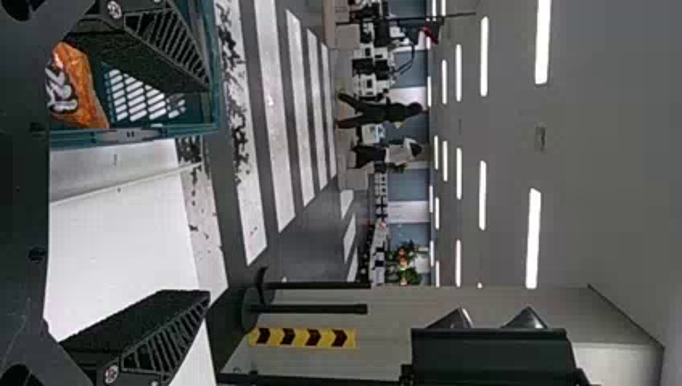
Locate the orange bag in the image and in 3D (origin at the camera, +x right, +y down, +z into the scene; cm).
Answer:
(76, 87), at (-25.9, -10.2, 33.7)

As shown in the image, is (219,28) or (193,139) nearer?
(193,139)

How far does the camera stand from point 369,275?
30.639ft

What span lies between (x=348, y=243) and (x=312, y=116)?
3676 mm

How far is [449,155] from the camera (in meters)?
9.772

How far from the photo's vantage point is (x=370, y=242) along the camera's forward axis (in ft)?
36.783

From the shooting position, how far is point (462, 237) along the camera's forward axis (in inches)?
320.17

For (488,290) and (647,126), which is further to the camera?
(488,290)

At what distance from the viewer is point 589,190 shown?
2848mm

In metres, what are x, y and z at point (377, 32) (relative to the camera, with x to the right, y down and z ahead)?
(0.945, -4.164, 9.124)

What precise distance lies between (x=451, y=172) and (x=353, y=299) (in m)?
7.400

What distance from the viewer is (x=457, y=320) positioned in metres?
1.818

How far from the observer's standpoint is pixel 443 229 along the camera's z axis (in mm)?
11089

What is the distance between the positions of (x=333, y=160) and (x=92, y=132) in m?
6.013

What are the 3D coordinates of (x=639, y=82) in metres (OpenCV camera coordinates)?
(1.936, -0.706, 2.244)

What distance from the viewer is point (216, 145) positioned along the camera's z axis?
7.227ft

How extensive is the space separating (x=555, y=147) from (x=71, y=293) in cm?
391.0

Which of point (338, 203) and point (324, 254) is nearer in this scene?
point (324, 254)
